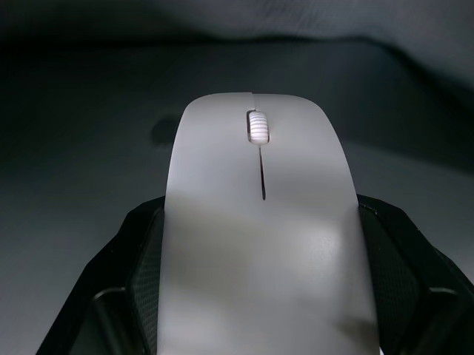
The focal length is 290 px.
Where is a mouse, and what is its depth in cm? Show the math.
Pixel: (265, 274)
Endpoints: (164, 223), (360, 223)
Apparent size = 360 - 164 = 196 px
True size ≈ 5.4 cm
Depth = focal length * true size / apparent size = 290 * 5.4 / 196 = 8.0 cm
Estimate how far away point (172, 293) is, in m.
0.071
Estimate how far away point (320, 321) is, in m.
0.070
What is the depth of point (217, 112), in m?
0.104
